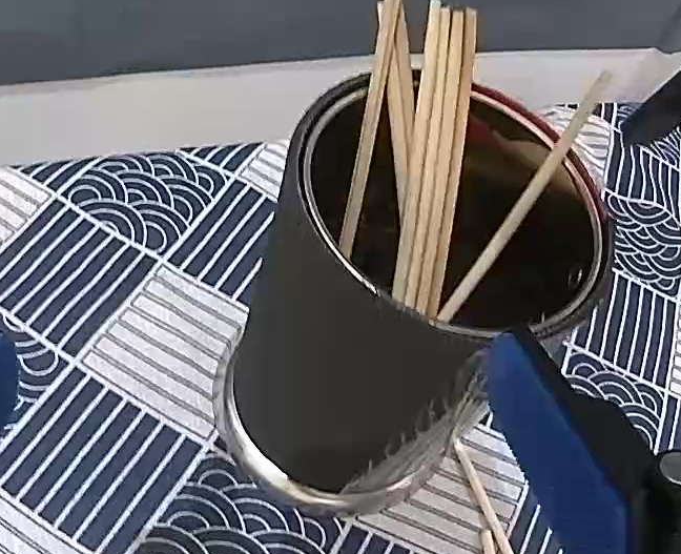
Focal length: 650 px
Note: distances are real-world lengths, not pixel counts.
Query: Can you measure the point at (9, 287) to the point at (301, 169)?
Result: about 207 mm
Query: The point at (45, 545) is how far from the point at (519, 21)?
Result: about 482 mm
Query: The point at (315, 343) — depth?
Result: about 194 mm
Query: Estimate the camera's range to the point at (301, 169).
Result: about 178 mm
